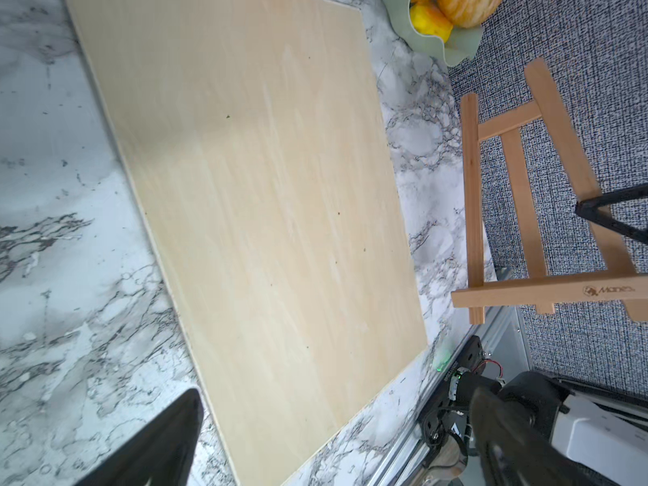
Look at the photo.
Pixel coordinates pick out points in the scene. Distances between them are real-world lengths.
Can you estimate how far the spot at pixel (130, 195) is from the spot at pixel (85, 64)?
about 8.5 cm
How far does the spot at pixel (180, 465) sit from the spot at pixel (603, 137)?
about 62.2 cm
is the spot at pixel (603, 137) nearer to camera compared to the spot at pixel (85, 64)
no
How much distance separates the camera from the spot at pixel (271, 315)?
about 26.9 cm
Is the spot at pixel (498, 176) in front of the spot at pixel (130, 195), as seen from the camera?
no
Looking at this photo, what's the depth of the spot at pixel (200, 244)?
about 23.2 cm
